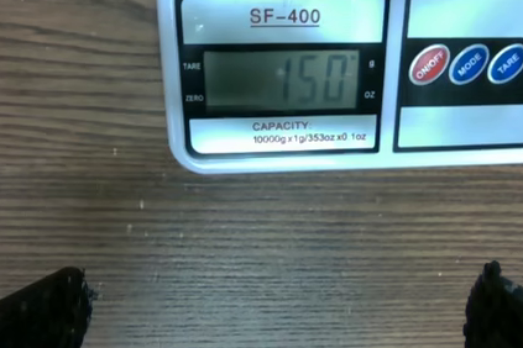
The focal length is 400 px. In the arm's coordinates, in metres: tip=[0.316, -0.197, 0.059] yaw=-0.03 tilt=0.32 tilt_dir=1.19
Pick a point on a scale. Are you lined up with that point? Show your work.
Scale: pixel (376, 46)
Spot straight below the gripper: (265, 208)
Gap right in the picture ≈ 0.035 m
Gap up in the picture ≈ 0.061 m
Picture right, in the arm's axes = (cos(yaw), sin(yaw)) = (cos(-0.03), sin(-0.03)) = (1.000, -0.030)
Picture up, in the arm's axes = (-sin(yaw), cos(yaw)) = (0.030, 1.000)
Move = gap right · picture right + gap up · picture up = 0.035 · (1.000, -0.030) + 0.061 · (0.030, 1.000) = (0.037, 0.060) m
Target = tip + move = (0.316, -0.197) + (0.037, 0.060) = (0.353, -0.137) m
Length of the move = √(0.037² + 0.060²) = 0.070 m
Lined up (within 0.02 m)? 0.070 ≥ 0.02, so no
